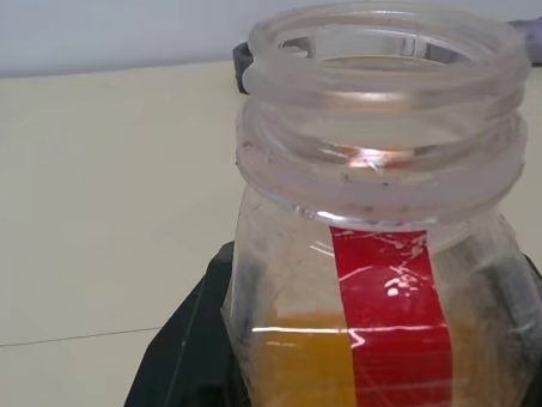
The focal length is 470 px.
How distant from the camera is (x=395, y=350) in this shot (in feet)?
0.19

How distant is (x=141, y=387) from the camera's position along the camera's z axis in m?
0.06

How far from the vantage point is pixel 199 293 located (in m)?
0.07

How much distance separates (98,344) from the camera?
9.45 inches

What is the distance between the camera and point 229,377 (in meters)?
0.06

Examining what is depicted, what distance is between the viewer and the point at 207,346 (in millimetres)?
65

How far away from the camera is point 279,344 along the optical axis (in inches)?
2.41

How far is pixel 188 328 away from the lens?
0.07m

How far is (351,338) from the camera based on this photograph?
0.06 metres
